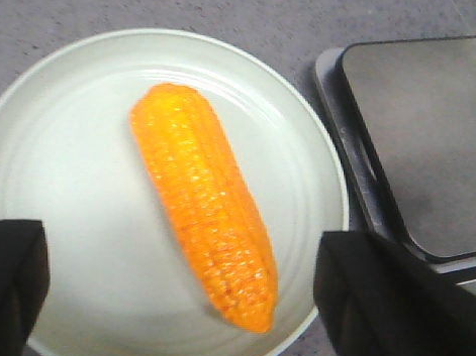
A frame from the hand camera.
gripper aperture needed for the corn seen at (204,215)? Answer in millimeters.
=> 45 millimeters or so.
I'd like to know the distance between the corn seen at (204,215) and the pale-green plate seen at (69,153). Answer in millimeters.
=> approx 89 millimeters
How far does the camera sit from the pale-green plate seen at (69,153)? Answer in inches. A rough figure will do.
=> It's roughly 11 inches from the lens.
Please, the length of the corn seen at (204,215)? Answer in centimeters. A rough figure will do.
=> close to 13 centimeters
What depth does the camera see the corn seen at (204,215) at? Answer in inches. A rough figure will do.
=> It's about 9 inches away.
